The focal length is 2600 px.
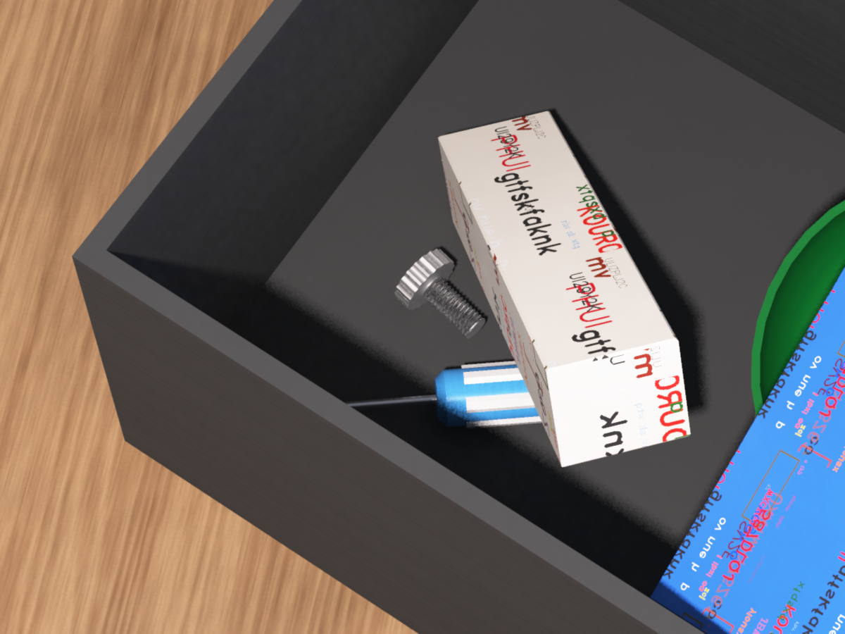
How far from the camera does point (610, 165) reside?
3.229 ft

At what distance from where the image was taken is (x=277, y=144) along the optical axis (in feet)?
2.894

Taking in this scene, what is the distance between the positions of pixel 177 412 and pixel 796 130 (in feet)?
0.907

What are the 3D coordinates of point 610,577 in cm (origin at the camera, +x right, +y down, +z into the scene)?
(5.4, 7.5, 75.1)

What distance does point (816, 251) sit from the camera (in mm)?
876

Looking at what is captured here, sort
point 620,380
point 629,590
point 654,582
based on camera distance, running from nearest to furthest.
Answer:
point 629,590 < point 620,380 < point 654,582

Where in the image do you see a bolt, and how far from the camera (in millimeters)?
[437,292], 947 millimeters

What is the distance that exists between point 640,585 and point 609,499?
0.033m

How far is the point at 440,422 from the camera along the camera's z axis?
945 mm

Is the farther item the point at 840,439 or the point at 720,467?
the point at 720,467

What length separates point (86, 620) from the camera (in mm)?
919

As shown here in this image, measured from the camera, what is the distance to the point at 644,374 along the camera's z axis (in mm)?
815

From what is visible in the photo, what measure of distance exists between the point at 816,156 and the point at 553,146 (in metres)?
0.115

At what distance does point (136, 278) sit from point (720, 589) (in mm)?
200

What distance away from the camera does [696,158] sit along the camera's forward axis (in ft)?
3.235

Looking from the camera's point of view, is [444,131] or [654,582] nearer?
[654,582]

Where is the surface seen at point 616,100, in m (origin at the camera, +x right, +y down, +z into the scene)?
(0.074, -0.083, 0.995)

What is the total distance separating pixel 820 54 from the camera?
953mm
